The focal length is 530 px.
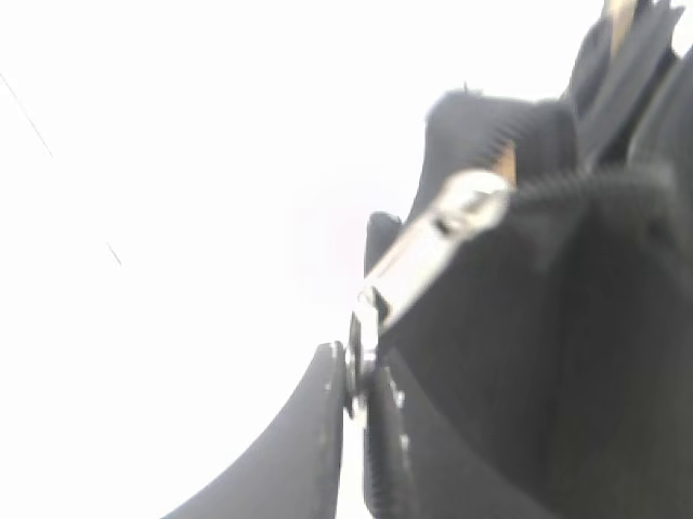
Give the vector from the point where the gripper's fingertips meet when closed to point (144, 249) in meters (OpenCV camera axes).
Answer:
(-0.107, -0.031, 0.156)

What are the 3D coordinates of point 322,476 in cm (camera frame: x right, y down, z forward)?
(-0.3, 3.1, 7.0)

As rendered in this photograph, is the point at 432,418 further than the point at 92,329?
No

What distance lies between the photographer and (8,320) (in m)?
0.246

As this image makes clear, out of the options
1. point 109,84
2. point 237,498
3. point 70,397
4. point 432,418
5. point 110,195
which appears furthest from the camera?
point 109,84

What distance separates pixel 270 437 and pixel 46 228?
254 millimetres

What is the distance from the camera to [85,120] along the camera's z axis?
348 millimetres

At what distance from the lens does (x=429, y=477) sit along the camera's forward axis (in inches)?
2.77

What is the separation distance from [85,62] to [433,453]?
379 millimetres

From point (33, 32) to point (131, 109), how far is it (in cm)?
7.1

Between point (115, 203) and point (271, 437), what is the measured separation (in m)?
0.251

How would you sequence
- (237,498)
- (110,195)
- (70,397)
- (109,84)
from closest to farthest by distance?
1. (237,498)
2. (70,397)
3. (110,195)
4. (109,84)

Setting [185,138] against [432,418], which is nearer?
[432,418]

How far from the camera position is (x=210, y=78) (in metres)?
0.381

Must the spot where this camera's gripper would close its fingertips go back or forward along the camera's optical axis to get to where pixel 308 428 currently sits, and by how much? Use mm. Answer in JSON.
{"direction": "back", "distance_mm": 37}

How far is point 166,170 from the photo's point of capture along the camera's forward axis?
31.6 cm

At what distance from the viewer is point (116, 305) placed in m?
0.254

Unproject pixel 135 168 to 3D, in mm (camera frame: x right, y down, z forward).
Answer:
(-125, -44, 317)

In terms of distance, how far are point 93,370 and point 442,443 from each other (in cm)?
19.8

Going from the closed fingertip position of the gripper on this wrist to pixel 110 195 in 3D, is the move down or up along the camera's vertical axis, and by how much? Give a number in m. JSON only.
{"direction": "up", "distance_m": 0.062}

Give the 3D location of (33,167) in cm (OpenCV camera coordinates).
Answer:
(-18.5, -4.4, 31.8)

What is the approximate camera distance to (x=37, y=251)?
27.4 cm

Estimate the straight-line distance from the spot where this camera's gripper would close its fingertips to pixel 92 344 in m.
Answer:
0.167

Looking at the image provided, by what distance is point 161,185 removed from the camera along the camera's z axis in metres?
0.307

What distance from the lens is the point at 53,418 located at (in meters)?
0.218

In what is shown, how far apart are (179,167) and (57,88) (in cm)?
12.1
